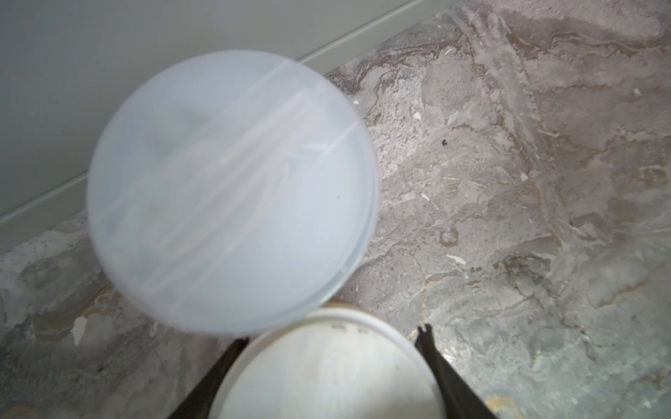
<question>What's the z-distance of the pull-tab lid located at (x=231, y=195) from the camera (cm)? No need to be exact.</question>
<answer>Roughly 6cm from the viewpoint.</answer>
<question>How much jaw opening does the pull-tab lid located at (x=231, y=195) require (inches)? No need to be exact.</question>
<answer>roughly 3in</answer>
